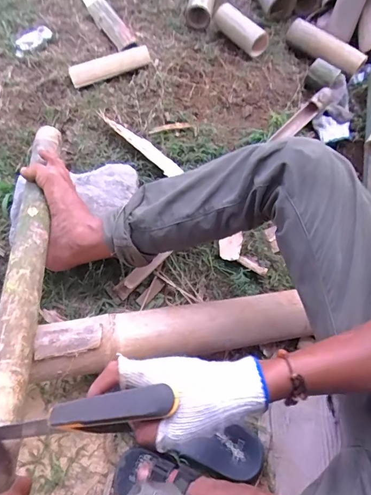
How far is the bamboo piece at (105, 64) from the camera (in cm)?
89.3
